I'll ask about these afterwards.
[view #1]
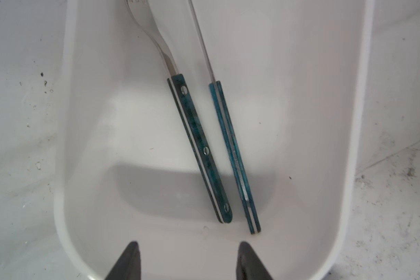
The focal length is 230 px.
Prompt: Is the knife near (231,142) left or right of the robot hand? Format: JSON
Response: {"value": "right"}

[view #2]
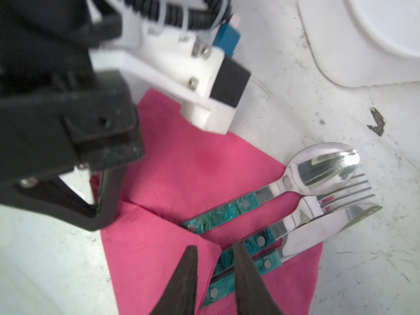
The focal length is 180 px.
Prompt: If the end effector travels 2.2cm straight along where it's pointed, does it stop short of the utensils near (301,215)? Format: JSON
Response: {"value": true}

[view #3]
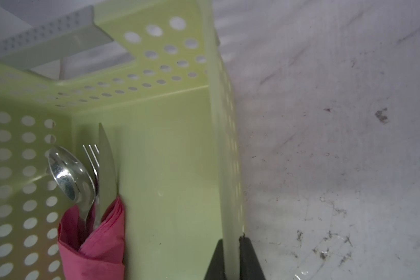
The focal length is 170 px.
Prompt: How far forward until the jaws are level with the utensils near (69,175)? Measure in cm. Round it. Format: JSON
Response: {"value_cm": 8}

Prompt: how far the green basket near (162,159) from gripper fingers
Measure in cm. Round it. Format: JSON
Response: {"value_cm": 11}

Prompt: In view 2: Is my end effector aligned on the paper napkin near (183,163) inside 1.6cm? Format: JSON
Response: {"value": false}

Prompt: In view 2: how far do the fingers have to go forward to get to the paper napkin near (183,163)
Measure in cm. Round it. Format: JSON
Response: {"value_cm": 7}

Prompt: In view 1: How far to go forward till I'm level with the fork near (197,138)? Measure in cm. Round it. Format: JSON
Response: {"value_cm": 9}

